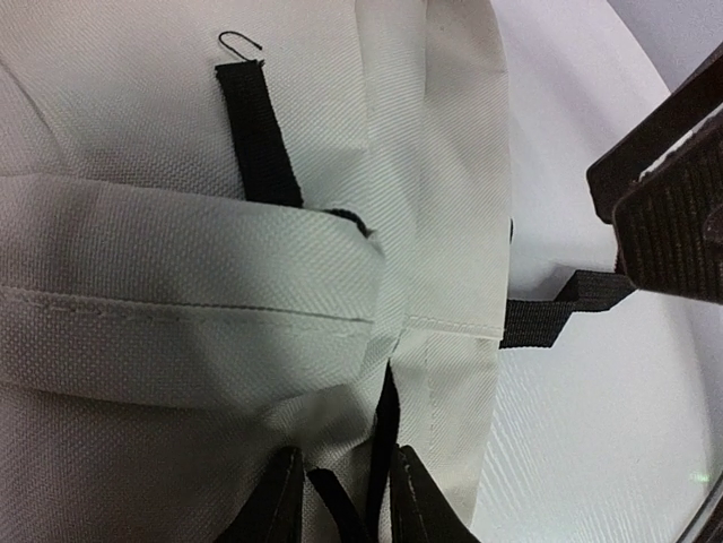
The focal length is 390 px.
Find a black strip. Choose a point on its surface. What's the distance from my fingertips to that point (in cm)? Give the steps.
Where the fingertips would meet: at (353, 459), depth ≈ 9.4 cm
Black strip: at (264, 164), depth ≈ 7.5 cm
Forward = object depth − fingertip depth = 7.5 − 9.4 = -1.9 cm
Right of the fingertips ≈ -1.8 cm
Down from the fingertips ≈ -7.2 cm
Straight-line distance = √(forward² + right² + down²) = √((-1.9)² + (-1.8)² + (-7.2)²) = 7.7 cm
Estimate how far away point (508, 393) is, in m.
0.182
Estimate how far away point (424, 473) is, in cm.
7.6
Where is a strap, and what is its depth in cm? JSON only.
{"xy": [533, 322], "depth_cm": 17.0}
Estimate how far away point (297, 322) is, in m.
0.069
